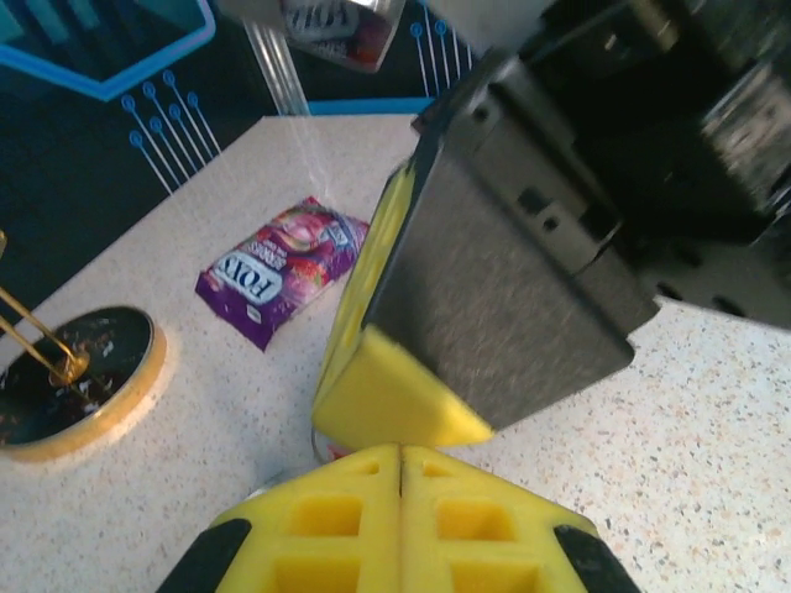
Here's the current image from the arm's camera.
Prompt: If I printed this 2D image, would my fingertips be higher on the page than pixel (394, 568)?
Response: yes

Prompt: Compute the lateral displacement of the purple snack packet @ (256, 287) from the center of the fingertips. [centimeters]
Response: 13.4 left

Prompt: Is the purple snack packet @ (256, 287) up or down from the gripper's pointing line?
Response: down

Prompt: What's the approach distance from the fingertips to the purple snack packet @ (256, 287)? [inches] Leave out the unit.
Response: 12.7

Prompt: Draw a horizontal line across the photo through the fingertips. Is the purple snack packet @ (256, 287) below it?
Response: no

